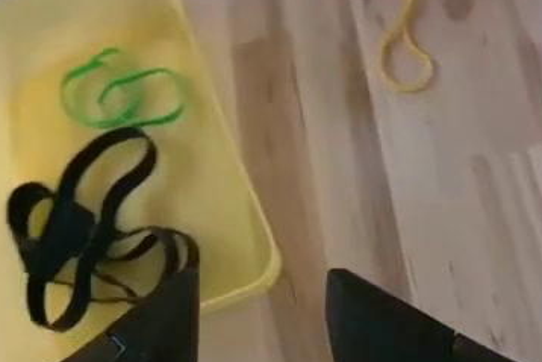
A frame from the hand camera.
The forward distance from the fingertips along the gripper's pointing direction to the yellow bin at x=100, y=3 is 30 cm.
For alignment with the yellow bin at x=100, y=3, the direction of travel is left.
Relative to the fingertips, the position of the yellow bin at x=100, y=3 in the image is higher.
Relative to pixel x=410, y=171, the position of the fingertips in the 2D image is lower.
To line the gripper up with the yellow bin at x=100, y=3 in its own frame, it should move 11 cm left and 8 cm up.
